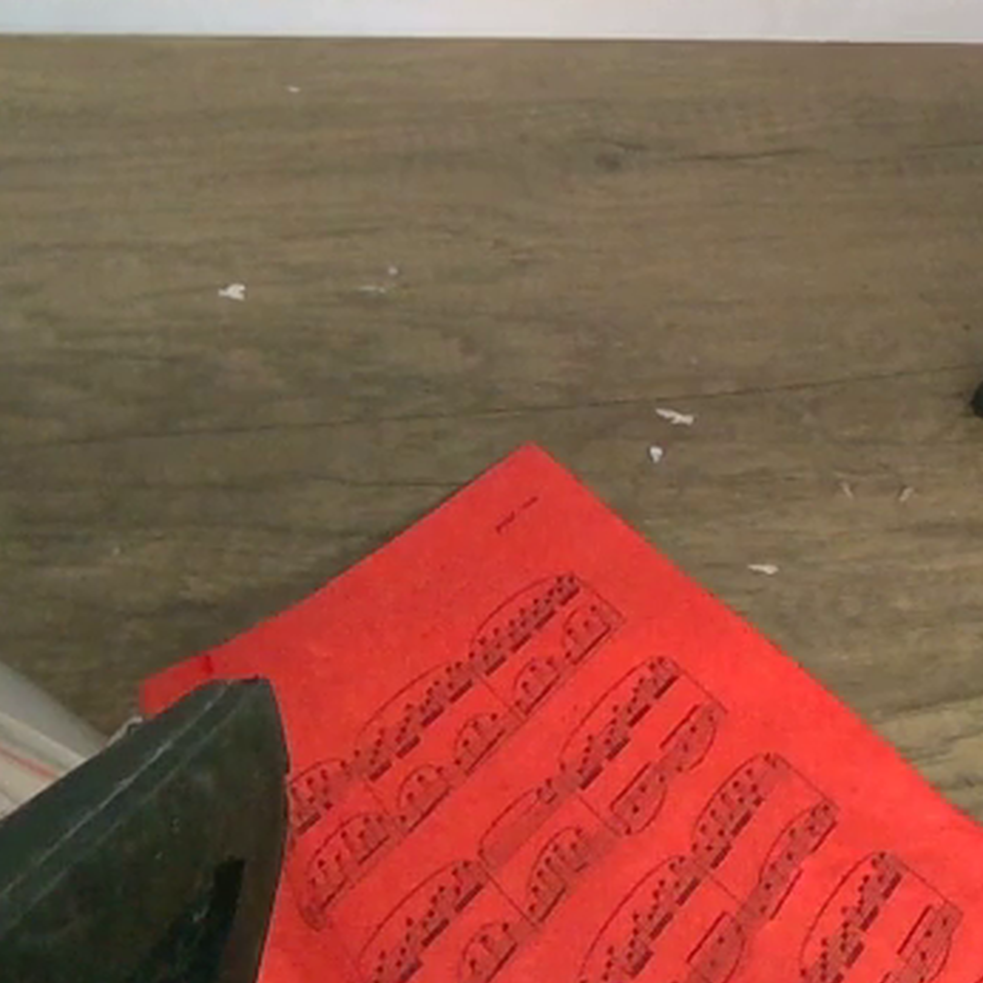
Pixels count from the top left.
Compared with the jaws, is the red page on the left or the right? Tell me briefly.
Left, no doubt.
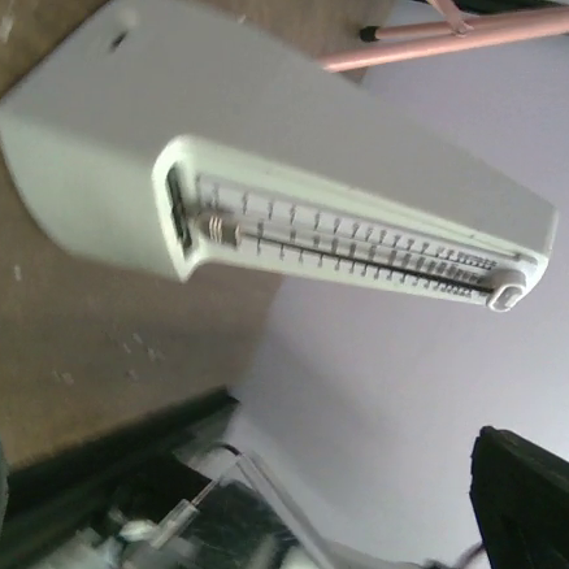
Compared with the jaws, is the white metronome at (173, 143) on the left or the right? Tell me briefly.
Left, no doubt.
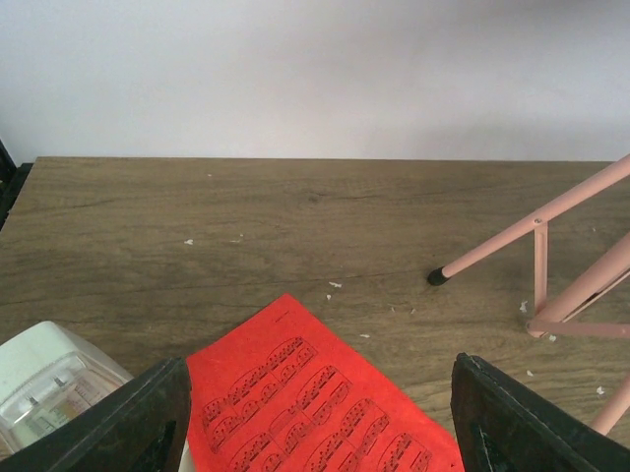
Compared with the jaws, is the red page on the left or the right? Tell me briefly.
Left, no doubt.
